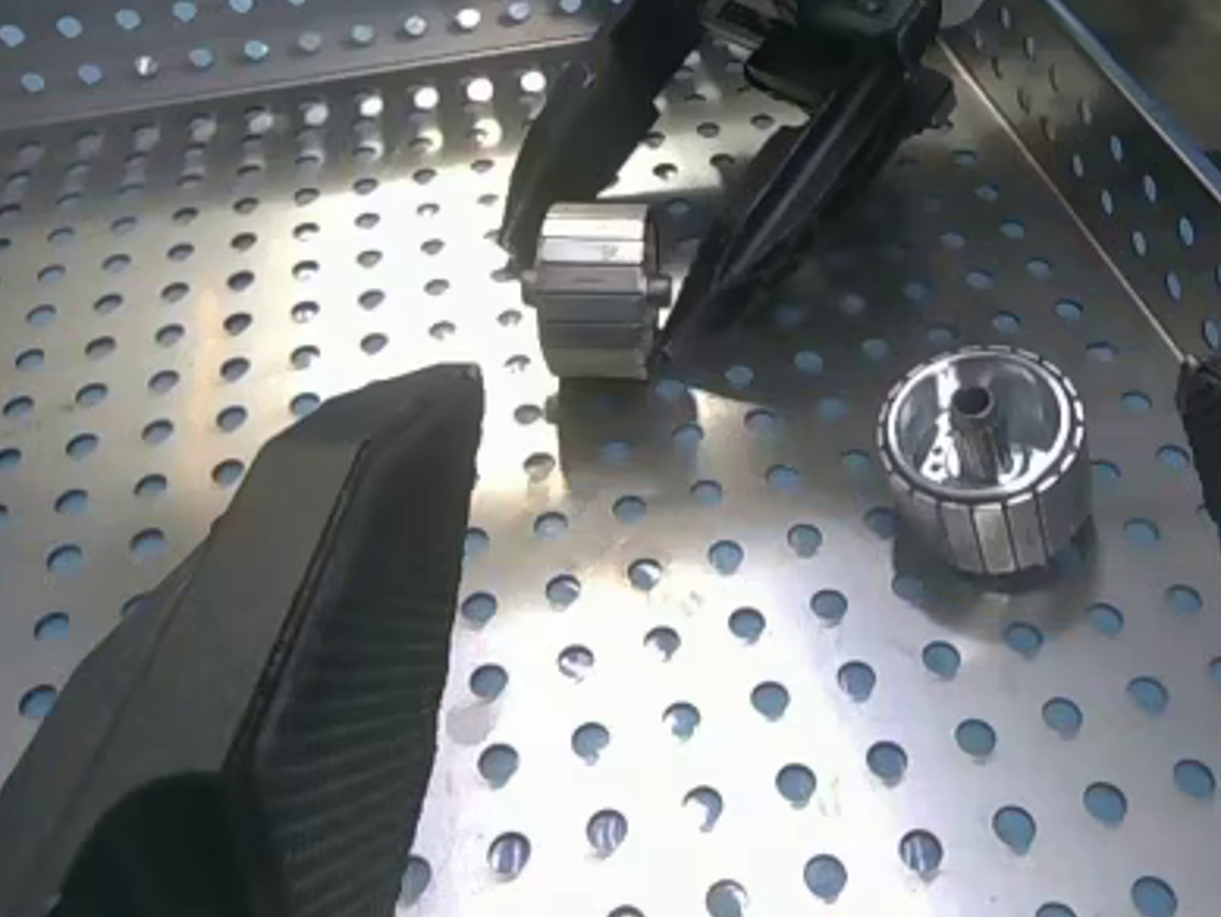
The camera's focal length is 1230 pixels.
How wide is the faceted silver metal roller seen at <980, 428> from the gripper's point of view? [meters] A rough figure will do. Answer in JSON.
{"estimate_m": 0.03}
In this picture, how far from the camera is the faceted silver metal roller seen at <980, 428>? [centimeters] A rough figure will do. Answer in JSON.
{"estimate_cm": 21}
